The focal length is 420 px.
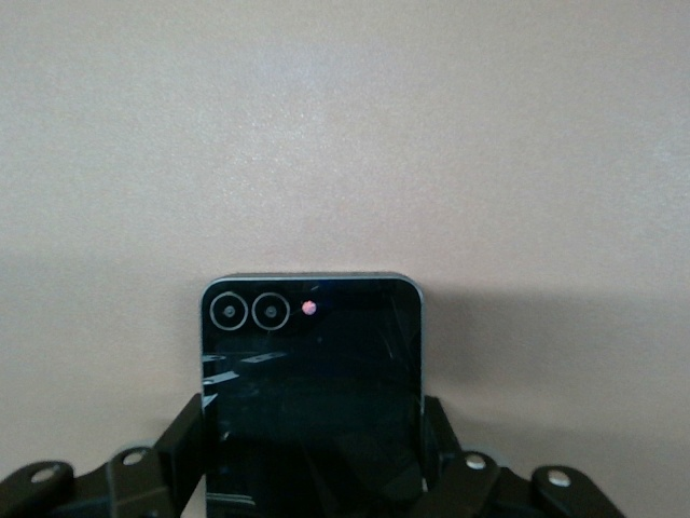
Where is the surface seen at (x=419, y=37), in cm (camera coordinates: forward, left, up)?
(14.4, -2.5, 7.8)

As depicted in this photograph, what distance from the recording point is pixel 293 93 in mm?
147

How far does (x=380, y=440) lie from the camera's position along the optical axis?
0.135 metres

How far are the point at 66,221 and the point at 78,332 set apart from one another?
4.2 cm

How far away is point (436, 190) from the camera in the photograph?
0.481 ft

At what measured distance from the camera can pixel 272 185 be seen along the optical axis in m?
0.149

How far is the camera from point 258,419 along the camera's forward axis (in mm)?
136

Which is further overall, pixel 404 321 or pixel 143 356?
pixel 143 356

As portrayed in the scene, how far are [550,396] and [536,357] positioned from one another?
0.59 inches

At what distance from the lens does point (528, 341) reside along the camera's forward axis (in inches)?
5.82

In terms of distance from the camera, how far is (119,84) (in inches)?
5.91

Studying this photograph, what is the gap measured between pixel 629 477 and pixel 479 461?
0.082 meters

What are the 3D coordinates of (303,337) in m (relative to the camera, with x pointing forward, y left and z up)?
(0.135, 0.014, -0.025)

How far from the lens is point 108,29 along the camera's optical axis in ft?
0.490

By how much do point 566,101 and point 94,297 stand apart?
0.184 metres

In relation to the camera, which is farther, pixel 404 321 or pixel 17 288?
pixel 17 288
